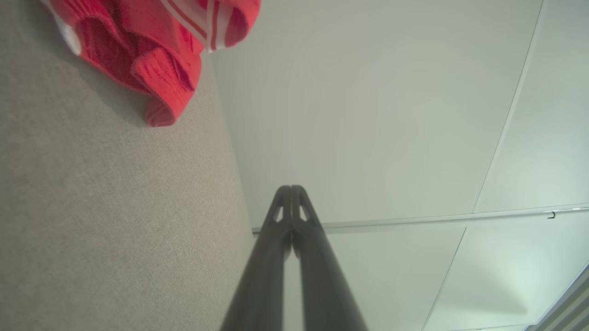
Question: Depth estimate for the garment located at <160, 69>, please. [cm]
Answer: Maybe 15.2 cm.

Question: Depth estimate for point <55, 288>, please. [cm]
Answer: Maybe 12.3 cm.

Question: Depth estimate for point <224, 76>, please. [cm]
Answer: Maybe 69.5 cm.

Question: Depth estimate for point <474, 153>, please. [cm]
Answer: Maybe 79.2 cm.

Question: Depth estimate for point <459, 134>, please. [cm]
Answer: Maybe 76.1 cm.

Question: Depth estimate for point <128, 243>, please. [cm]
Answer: Maybe 17.2 cm.

